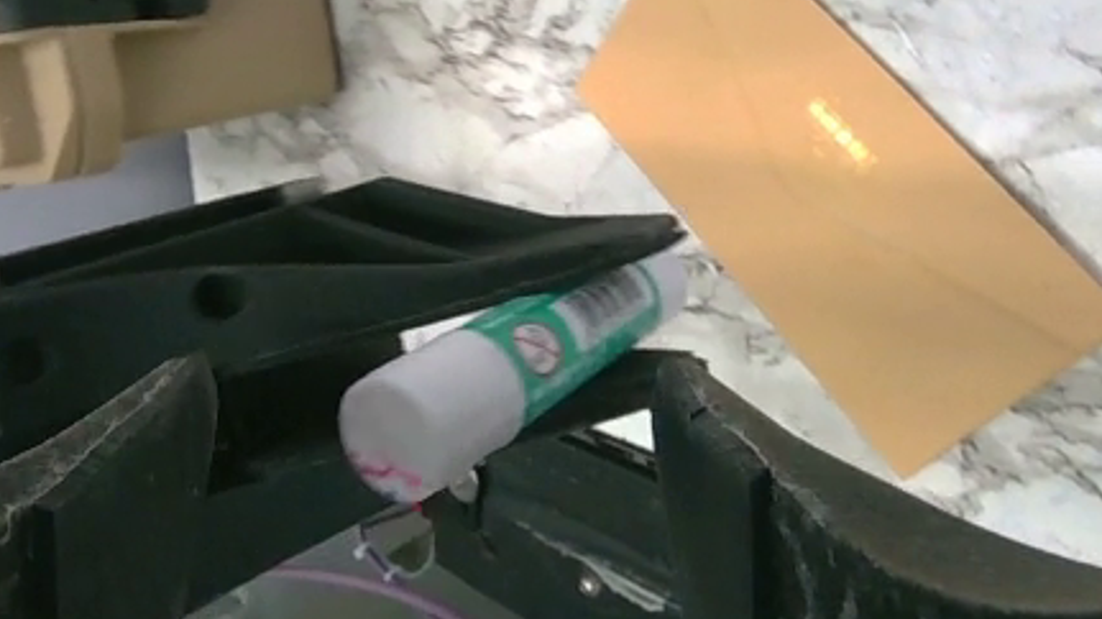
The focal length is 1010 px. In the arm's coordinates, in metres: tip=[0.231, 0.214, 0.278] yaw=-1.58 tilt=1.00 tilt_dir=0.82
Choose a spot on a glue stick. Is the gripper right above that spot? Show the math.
Glue stick: pixel (420, 423)
Spot straight below the gripper: (431, 384)
Offset right in the picture ≈ 0.005 m
Offset up in the picture ≈ -0.003 m
Picture right, in the arm's axes = (cos(yaw), sin(yaw)) = (cos(-1.58), sin(-1.58)) = (-0.009, -1.000)
Picture up, in the arm's axes = (-sin(yaw), cos(yaw)) = (1.000, -0.009)
Move = offset right × picture right + offset up × picture up = 0.005 × (-0.009, -1.000) + (-0.003) × (1.000, -0.009) = (-0.003, -0.005) m
Goal = tip + move = (0.231, 0.214) + (-0.003, -0.005) = (0.228, 0.209) m
Distance to move = √((-0.003)² + (-0.005)²) = 0.006 m
Lined up (within 0.02 m)? 0.006 < 0.02, so yes
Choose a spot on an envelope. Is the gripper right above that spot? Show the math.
Envelope: pixel (931, 303)
Spot straight below the gripper: (431, 384)
Offset right in the picture ≈ -0.043 m, ignoring height (the point only appears right of the landing spot because of the viewpoint)
Offset up in the picture ≈ -0.057 m, ignoring height (the point only appears above the landing spot because of the viewpoint)
Picture right, in the arm's axes = (cos(yaw), sin(yaw)) = (cos(-1.58), sin(-1.58)) = (-0.009, -1.000)
Picture up, in the arm's axes = (-sin(yaw), cos(yaw)) = (1.000, -0.009)
Move = offset right × picture right + offset up × picture up = -0.043 × (-0.009, -1.000) + (-0.057) × (1.000, -0.009) = (-0.057, 0.044) m
Goal = tip + move = (0.231, 0.214) + (-0.057, 0.044) = (0.174, 0.258) m
Distance to move = √((-0.057)² + 0.044²) = 0.072 m
Lined up (within 0.02 m)? 0.072 ≥ 0.02, so no
